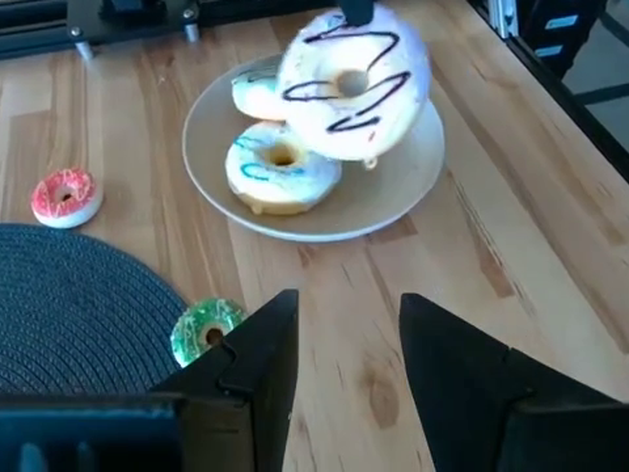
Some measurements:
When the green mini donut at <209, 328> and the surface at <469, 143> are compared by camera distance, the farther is the surface at <469, 143>.
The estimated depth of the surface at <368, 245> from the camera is 12.1 in.
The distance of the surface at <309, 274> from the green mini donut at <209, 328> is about 3.0 in.
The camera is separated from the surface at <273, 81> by 13.0 in.
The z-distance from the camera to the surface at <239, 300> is 11.1 in.
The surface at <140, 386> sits 9.9 in from the camera.
